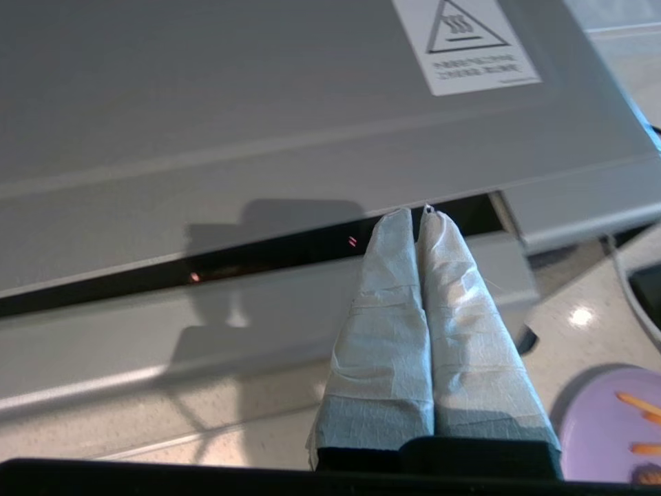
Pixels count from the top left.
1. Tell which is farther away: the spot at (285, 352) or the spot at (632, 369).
The spot at (632, 369)
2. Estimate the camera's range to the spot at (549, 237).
17.6 cm
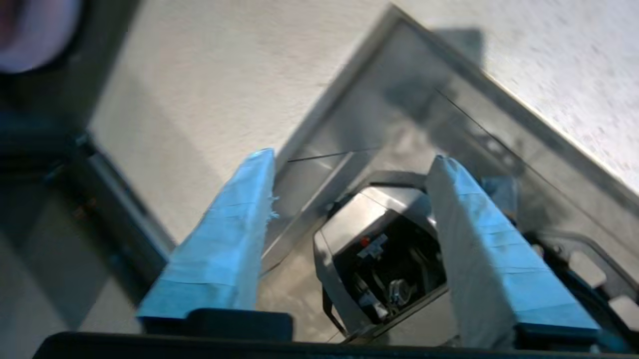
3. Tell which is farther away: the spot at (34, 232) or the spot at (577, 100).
The spot at (34, 232)
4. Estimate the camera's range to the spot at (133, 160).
39.7 cm
